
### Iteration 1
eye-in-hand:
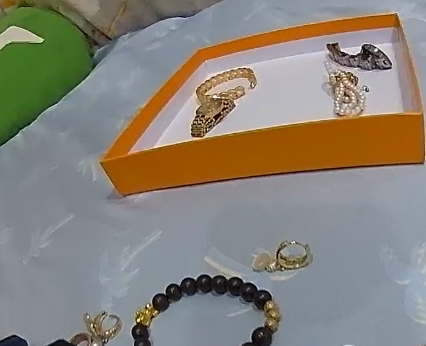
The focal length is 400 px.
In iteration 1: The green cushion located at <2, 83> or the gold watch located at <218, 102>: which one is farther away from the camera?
the green cushion
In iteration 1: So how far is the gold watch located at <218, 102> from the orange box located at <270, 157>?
approximately 4.3 in

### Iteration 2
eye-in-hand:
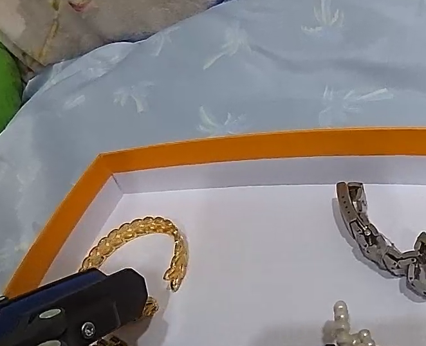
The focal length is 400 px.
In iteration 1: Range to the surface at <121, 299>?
approximately 7.8 in
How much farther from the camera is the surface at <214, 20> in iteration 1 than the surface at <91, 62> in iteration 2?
4.4 in
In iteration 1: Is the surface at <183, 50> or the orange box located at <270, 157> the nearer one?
the orange box located at <270, 157>
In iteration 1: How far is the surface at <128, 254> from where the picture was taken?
approximately 8.9 in
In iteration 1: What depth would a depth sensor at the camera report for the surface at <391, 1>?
approximately 15.6 in
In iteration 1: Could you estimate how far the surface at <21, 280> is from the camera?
approximately 10.1 in
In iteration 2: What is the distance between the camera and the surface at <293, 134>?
approximately 6.9 in
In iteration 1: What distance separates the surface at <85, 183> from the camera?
approximately 13.1 in
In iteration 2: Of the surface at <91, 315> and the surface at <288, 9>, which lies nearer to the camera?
the surface at <91, 315>
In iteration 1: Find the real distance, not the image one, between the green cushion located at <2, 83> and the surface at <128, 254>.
approximately 21.4 in
